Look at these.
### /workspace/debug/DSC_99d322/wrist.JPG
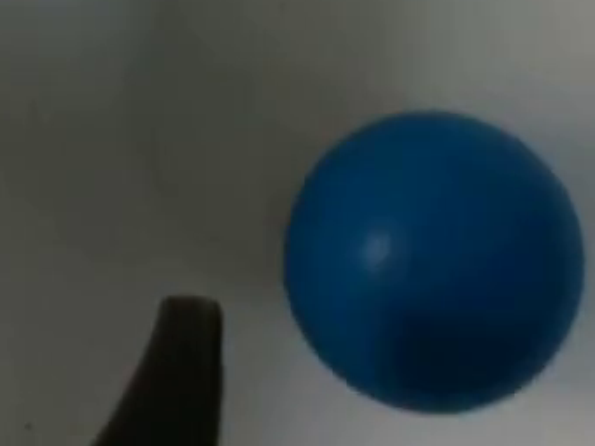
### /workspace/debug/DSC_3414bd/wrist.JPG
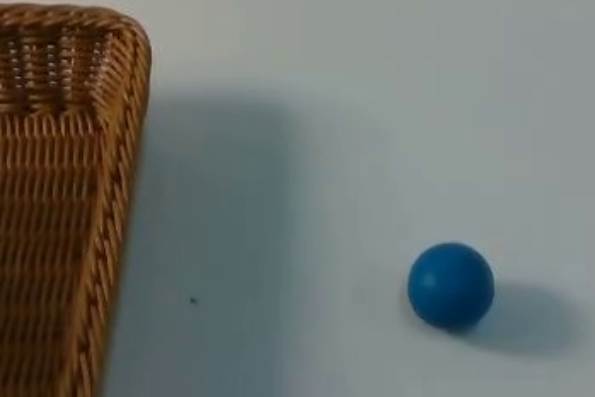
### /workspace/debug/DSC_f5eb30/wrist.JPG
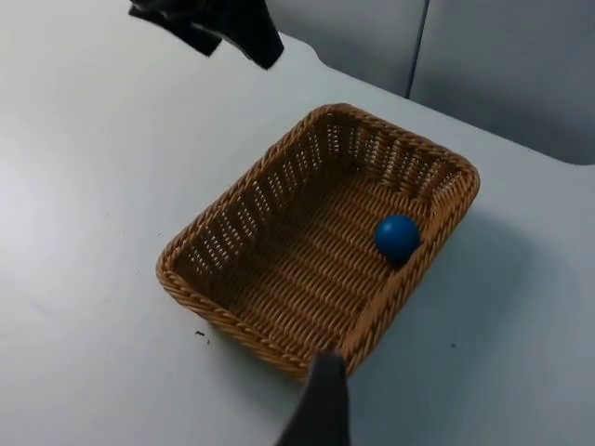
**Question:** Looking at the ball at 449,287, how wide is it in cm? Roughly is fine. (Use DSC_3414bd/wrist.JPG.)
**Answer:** 4

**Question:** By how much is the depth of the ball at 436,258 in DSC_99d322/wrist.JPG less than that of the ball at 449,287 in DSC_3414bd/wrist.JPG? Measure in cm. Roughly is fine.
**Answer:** 35

